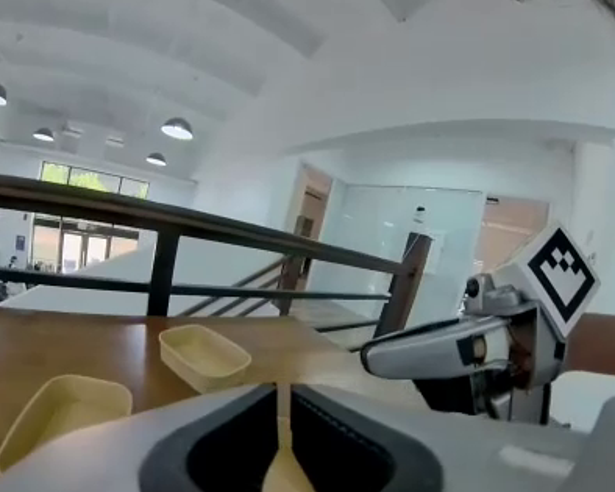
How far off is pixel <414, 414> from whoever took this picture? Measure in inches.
2.5 inches.
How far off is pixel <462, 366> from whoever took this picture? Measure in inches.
5.3 inches.
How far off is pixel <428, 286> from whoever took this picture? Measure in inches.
124.6 inches.
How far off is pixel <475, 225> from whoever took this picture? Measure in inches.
113.6 inches.
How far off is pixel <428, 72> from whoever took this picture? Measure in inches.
68.4 inches.
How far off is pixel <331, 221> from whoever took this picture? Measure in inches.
168.6 inches.
